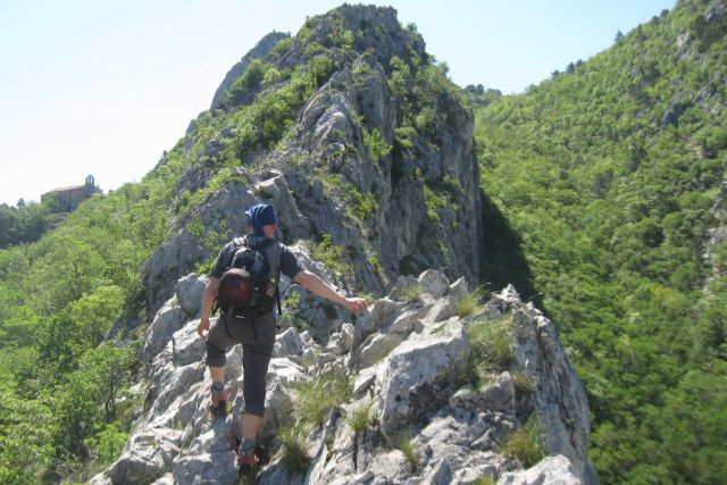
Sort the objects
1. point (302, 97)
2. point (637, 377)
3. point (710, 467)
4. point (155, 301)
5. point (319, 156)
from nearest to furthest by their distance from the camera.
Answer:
point (155, 301) → point (319, 156) → point (302, 97) → point (710, 467) → point (637, 377)

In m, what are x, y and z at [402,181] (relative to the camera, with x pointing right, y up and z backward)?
(2.79, 4.37, -37.41)

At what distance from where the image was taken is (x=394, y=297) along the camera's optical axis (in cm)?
917

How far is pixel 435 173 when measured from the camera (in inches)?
1818

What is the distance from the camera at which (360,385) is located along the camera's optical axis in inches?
266

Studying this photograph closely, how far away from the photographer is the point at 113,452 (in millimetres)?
10492

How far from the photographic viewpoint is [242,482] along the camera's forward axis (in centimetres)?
618

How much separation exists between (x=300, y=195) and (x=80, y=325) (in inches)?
559

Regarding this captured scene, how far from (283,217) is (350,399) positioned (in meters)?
12.3

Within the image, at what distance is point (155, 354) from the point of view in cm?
1472

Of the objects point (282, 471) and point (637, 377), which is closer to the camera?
point (282, 471)

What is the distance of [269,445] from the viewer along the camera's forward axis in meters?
6.69

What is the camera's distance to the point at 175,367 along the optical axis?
11.5 meters

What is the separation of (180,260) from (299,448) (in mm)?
13598

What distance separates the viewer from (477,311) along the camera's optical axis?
24.7 feet

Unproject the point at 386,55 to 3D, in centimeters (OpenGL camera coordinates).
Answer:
(268, 2154, -6034)

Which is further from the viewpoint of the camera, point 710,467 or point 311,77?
point 710,467

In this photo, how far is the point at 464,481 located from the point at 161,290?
50.8 feet

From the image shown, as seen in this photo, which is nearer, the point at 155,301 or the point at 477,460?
the point at 477,460

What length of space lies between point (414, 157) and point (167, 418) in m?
35.7

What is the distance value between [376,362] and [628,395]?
206ft

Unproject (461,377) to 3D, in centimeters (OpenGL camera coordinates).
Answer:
(117, -160, -623)

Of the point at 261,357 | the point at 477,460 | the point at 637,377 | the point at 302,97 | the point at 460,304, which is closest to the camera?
the point at 477,460
